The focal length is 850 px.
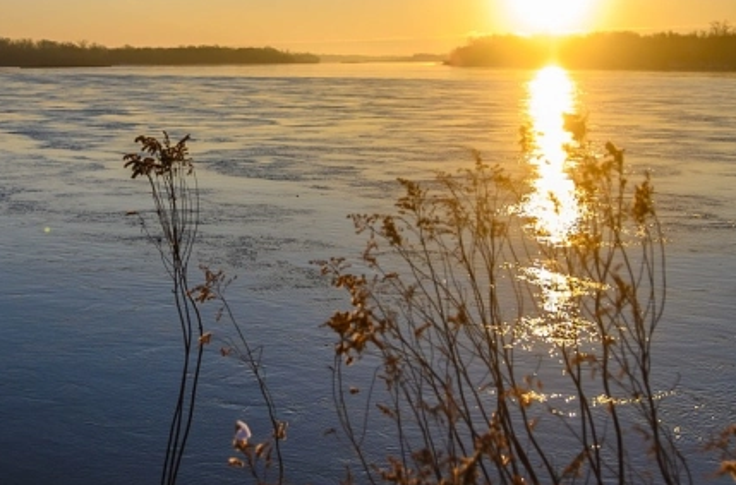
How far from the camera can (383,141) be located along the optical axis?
2246 centimetres

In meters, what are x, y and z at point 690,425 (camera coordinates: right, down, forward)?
(2.11, 1.21, 6.28)

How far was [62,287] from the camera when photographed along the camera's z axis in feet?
29.2

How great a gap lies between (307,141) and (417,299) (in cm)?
1541

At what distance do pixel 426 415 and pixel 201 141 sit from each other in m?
17.3

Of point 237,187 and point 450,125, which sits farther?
point 450,125

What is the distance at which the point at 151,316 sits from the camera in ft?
26.8

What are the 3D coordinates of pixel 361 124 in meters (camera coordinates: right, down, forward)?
(-0.27, -3.91, 28.08)

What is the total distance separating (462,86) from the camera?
57.5 metres

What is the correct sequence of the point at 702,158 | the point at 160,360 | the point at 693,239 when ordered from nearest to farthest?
1. the point at 160,360
2. the point at 693,239
3. the point at 702,158

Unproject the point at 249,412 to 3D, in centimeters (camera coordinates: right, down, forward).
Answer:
(-87, 123, 620)

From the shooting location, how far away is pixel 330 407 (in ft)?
20.9

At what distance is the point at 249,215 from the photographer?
12747 millimetres

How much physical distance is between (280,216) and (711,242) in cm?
565

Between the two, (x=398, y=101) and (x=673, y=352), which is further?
(x=398, y=101)

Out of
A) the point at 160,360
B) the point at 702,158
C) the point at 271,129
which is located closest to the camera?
the point at 160,360

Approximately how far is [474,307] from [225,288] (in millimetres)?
2518

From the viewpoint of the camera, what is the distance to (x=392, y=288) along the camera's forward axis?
8.63 m

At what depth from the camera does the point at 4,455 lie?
5397 millimetres

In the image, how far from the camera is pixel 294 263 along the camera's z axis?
10009mm

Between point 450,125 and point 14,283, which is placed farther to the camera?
point 450,125

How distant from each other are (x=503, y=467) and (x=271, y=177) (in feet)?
44.8

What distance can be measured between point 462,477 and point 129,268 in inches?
299
